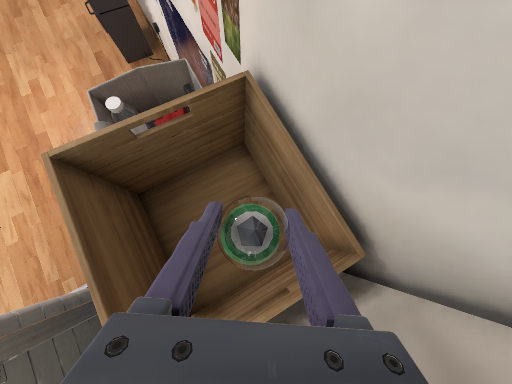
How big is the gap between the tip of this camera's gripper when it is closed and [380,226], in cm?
17.7

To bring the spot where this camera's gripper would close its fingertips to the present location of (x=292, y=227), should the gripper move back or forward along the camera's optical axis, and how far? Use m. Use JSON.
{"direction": "back", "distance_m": 0.032}

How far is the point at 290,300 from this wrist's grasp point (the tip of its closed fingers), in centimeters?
15.3

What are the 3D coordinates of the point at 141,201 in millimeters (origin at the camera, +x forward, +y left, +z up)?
(501, 290, -24)

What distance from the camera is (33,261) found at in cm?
114.0

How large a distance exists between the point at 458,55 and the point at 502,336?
0.194 m

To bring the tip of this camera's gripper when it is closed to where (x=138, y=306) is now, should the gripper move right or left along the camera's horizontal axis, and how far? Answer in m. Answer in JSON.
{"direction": "left", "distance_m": 0.036}

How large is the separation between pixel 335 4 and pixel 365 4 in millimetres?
30

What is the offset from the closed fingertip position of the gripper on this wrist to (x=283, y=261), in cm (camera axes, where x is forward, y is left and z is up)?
(30.3, -6.7, -14.6)

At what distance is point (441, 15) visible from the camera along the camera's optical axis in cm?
11.1

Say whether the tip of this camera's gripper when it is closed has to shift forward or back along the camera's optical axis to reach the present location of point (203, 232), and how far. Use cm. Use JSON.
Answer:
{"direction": "back", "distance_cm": 5.2}

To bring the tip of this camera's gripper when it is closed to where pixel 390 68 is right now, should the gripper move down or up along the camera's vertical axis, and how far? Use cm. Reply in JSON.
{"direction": "up", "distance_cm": 11.1}

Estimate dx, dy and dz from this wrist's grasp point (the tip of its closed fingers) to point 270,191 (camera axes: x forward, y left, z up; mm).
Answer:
(361, -41, 20)

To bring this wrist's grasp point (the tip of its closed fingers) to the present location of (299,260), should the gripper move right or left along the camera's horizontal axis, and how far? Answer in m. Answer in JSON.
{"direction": "right", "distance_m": 0.027}

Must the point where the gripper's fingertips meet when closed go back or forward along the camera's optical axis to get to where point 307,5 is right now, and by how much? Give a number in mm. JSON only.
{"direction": "forward", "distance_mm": 20}

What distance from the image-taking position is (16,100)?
1.364 metres

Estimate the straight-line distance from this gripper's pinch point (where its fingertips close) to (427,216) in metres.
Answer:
0.159

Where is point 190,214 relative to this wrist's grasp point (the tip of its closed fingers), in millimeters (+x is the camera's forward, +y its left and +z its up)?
(334, 164, -38)

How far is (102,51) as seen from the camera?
1500mm

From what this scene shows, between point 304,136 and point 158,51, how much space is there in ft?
5.863
